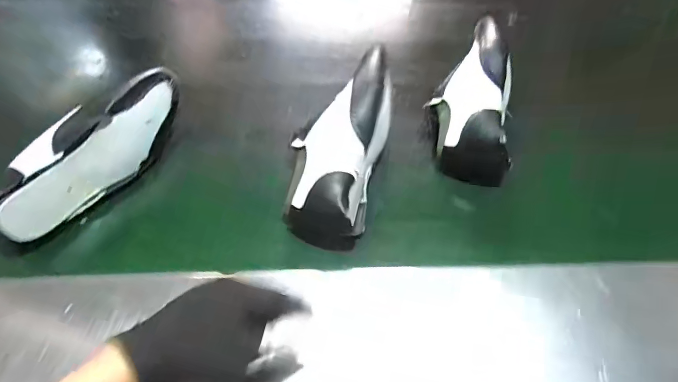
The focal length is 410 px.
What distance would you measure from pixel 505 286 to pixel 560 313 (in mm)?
59

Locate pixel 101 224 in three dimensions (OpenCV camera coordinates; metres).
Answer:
(-0.302, 0.043, 0.526)

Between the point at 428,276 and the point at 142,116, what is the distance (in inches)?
16.25

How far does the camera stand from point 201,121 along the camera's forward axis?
1.936 ft

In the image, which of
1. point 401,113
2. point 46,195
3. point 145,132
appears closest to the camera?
point 46,195

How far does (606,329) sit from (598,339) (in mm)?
14

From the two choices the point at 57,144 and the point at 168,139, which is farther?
the point at 168,139

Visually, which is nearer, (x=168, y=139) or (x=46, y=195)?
(x=46, y=195)

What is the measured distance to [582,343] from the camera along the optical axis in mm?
422

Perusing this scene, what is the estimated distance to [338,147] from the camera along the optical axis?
506mm

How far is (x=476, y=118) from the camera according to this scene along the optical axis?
20.55 inches

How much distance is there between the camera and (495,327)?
17.58 inches

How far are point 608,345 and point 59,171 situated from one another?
0.626 meters

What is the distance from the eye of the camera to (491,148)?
52.2 cm

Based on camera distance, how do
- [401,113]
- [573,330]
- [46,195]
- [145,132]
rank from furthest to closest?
[401,113]
[145,132]
[46,195]
[573,330]

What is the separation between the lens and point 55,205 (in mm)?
485

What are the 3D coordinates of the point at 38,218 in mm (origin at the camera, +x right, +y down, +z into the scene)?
(-345, 31, 474)

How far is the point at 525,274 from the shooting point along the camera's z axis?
46.0cm

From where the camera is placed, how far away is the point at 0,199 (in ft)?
1.448

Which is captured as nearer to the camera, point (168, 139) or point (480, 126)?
point (480, 126)

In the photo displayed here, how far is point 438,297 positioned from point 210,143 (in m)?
0.369

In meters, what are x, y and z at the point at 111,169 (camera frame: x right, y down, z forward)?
(-0.289, -0.027, 0.524)

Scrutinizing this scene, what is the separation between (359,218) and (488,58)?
30.0cm
